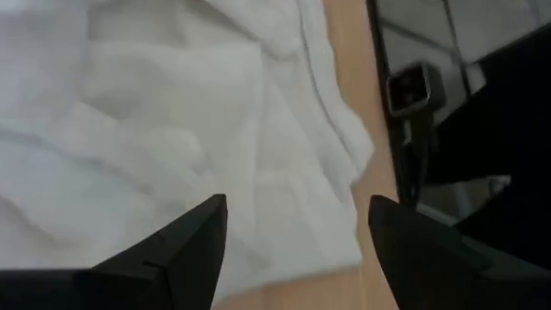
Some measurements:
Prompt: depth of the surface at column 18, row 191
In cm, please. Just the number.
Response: 16.6

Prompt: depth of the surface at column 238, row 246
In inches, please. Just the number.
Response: 8.4

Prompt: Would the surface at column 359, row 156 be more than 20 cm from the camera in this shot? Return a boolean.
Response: true

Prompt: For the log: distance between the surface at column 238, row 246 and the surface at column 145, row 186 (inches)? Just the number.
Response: 3.0

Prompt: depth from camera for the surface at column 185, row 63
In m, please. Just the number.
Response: 0.232

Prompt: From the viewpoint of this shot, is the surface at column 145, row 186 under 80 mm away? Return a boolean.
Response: false

